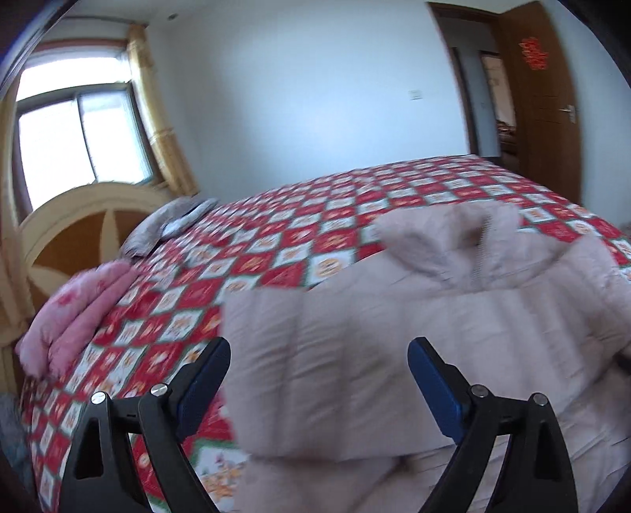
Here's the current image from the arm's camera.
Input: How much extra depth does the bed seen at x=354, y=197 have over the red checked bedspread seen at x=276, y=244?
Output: Depth difference is 150 mm.
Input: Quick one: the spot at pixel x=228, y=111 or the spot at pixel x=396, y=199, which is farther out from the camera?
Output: I think the spot at pixel x=228, y=111.
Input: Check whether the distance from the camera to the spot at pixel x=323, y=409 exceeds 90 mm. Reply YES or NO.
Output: YES
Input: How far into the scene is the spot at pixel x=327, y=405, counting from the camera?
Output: It's about 166 mm away.
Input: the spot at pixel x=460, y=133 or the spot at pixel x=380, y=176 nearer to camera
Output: The spot at pixel x=380, y=176 is in front.
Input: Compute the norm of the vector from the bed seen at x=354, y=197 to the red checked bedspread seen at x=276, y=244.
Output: Just about 316 mm.
